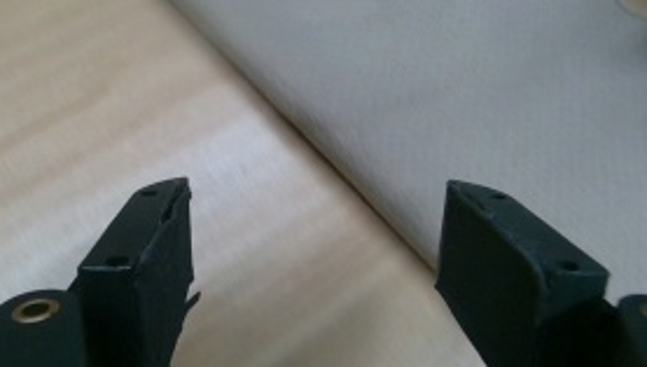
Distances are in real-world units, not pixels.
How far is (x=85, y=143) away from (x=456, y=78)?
11.1cm

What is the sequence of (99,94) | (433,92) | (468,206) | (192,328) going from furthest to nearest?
(433,92), (99,94), (192,328), (468,206)

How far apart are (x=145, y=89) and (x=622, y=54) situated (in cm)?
15.4

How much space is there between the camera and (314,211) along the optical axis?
133 millimetres

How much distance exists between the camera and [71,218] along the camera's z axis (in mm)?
118

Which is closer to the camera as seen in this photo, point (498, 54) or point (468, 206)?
point (468, 206)

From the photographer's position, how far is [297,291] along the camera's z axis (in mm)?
122

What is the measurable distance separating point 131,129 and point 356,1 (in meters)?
0.09

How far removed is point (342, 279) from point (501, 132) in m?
0.07

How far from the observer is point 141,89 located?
13.9cm

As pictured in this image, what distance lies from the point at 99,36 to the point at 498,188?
0.12m

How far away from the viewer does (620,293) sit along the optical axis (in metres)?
0.14

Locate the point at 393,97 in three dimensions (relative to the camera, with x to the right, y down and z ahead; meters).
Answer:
(0.020, -0.026, 0.154)

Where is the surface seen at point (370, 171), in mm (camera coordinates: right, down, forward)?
(12, -3, 141)

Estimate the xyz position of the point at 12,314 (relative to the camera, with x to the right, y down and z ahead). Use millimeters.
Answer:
(-41, 18, 63)

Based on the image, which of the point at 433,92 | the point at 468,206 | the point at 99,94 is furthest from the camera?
the point at 433,92

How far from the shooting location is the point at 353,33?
0.16 metres

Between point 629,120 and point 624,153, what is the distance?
0.01 meters

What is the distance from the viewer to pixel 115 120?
0.13 m

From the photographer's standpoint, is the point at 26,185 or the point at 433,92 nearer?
the point at 26,185

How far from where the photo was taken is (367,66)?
0.16 metres

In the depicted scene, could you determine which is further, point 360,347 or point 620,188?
point 620,188

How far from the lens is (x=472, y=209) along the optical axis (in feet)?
0.26
